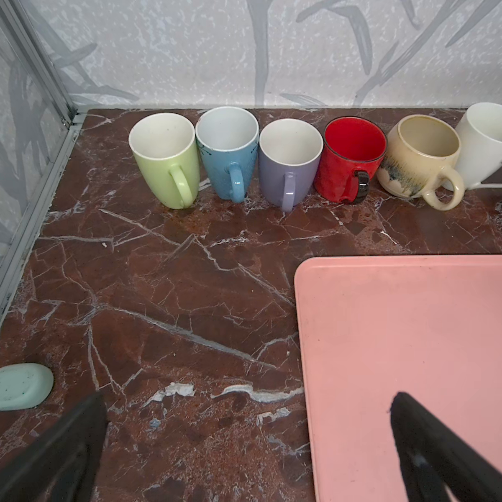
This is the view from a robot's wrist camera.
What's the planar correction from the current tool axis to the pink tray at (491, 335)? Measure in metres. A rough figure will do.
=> 0.29m to the right, then 0.15m down
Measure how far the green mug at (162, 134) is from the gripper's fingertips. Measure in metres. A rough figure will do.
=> 0.37m
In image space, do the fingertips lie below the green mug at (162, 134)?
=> yes
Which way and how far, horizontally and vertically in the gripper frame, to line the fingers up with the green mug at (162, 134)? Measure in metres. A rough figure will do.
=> 0.12m to the left, then 0.05m up
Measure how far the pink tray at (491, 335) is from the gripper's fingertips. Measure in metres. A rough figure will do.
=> 0.38m
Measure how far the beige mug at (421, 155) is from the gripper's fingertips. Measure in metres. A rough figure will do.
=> 0.39m
